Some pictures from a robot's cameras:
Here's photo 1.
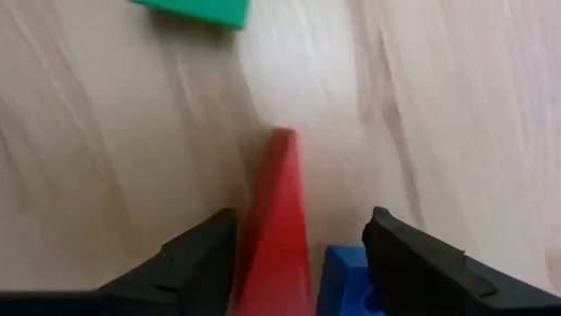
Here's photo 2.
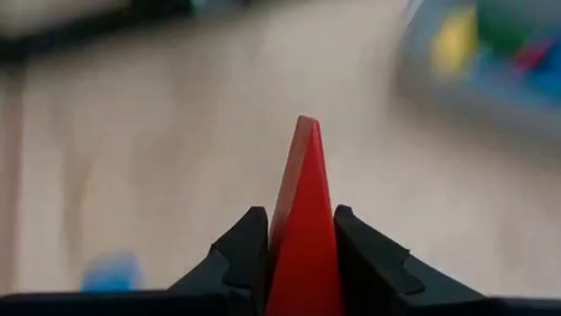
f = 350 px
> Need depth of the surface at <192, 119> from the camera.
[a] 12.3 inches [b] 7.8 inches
a
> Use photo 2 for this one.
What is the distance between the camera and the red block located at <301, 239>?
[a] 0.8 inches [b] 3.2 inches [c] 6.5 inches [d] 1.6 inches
b
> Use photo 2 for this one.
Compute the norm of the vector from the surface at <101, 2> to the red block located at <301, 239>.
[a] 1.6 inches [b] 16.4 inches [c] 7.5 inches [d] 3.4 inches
b
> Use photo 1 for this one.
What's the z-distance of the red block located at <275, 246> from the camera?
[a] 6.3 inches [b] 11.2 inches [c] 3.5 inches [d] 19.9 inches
c
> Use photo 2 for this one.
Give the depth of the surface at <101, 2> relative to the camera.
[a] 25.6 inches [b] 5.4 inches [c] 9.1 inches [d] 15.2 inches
d
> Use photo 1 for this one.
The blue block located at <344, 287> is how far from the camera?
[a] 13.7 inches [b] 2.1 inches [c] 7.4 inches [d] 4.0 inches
d
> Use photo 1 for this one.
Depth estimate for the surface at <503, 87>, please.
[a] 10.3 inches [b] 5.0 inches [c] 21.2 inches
b
